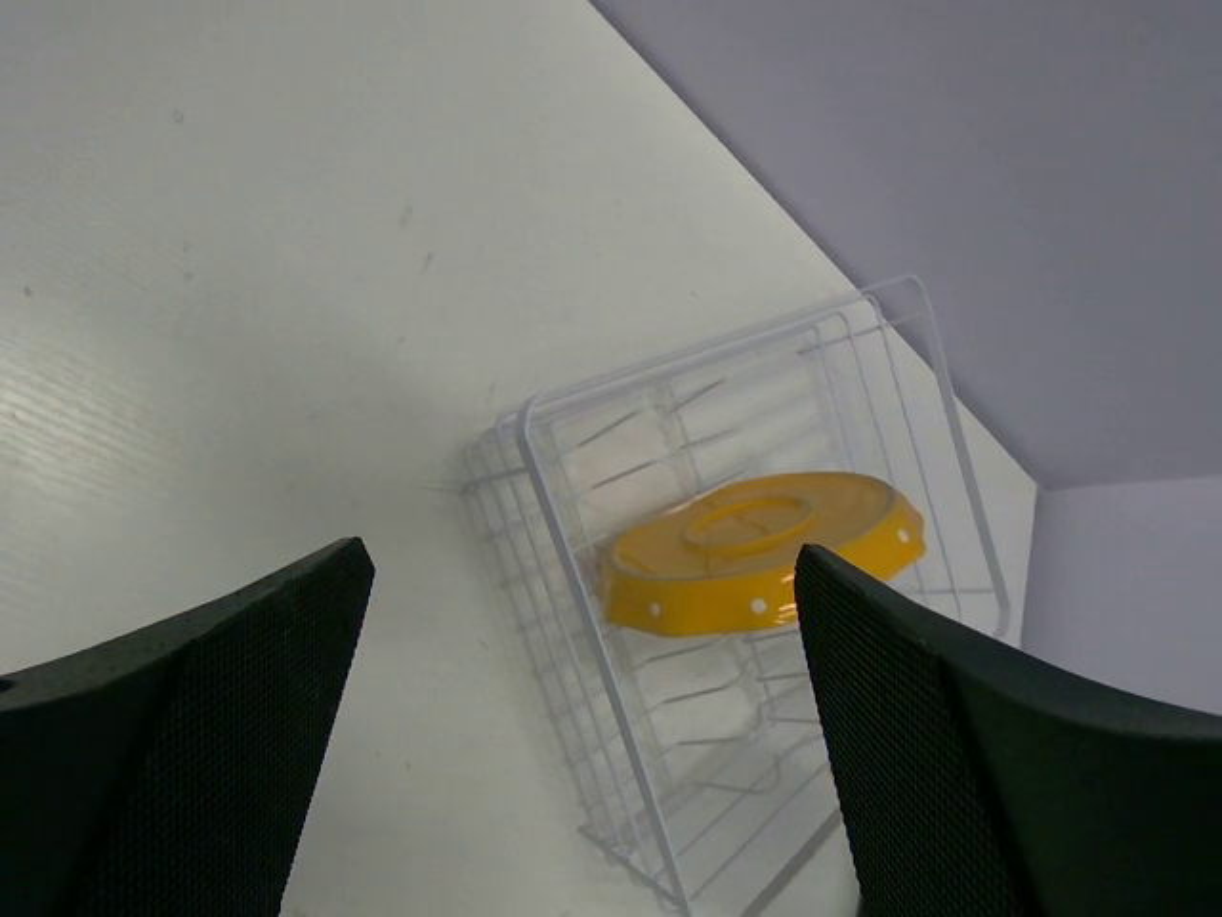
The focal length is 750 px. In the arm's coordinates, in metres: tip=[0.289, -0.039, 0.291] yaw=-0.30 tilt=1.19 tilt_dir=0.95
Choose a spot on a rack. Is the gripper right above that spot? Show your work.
Rack: pixel (690, 736)
Spot straight below the gripper: (243, 583)
Error right in the picture: about 0.308 m
Error up in the picture: about -0.097 m
Picture right, in the arm's axes = (cos(yaw), sin(yaw)) = (cos(-0.30), sin(-0.30)) = (0.955, -0.296)
Picture up, in the arm's axes = (-sin(yaw), cos(yaw)) = (0.296, 0.955)
Move = error right * picture right + error up * picture up = 0.308 * (0.955, -0.296) + (-0.097) * (0.296, 0.955) = (0.265, -0.184) m
Goal = tip + move = (0.289, -0.039) + (0.265, -0.184) = (0.554, -0.223) m
Distance to move = sqrt(0.265^2 + (-0.184)^2) = 0.323 m
Lined up (within 0.02 m)? 0.323 >= 0.02, so no
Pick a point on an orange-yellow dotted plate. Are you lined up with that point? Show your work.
Orange-yellow dotted plate: pixel (707, 568)
Spot straight below the gripper: (243, 583)
Error right in the picture: about 0.197 m
Error up in the picture: about 0.013 m
Picture right, in the arm's axes = (cos(yaw), sin(yaw)) = (cos(-0.30), sin(-0.30)) = (0.955, -0.296)
Picture up, in the arm's axes = (-sin(yaw), cos(yaw)) = (0.296, 0.955)
Move = error right * picture right + error up * picture up = 0.197 * (0.955, -0.296) + 0.013 * (0.296, 0.955) = (0.192, -0.046) m
Goal = tip + move = (0.289, -0.039) + (0.192, -0.046) = (0.481, -0.085) m
Distance to move = sqrt(0.192^2 + (-0.046)^2) = 0.197 m
Lined up (within 0.02 m)? 0.197 >= 0.02, so no
